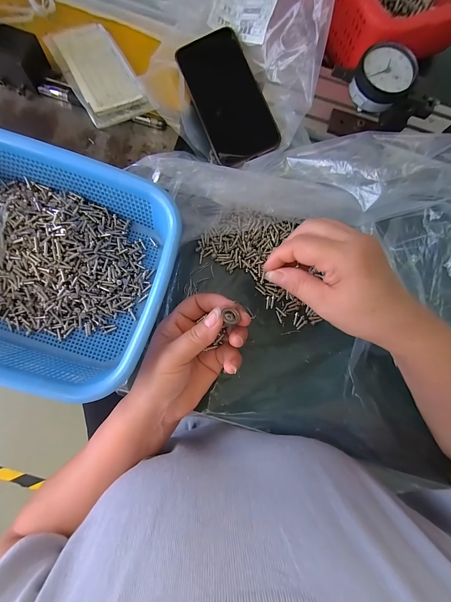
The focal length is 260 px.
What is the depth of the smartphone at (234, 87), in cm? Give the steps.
Opposite edges: (199, 37), (253, 158)
Physical size across the line of sight ≈ 15.6 cm
Size in pixels = √((253 − 199)² + (158 − 37)²) = 133 px
Distance from the camera = focal length × physical size ÷ size in pixels = 260 × 15.6 ÷ 133 = 30.5 cm
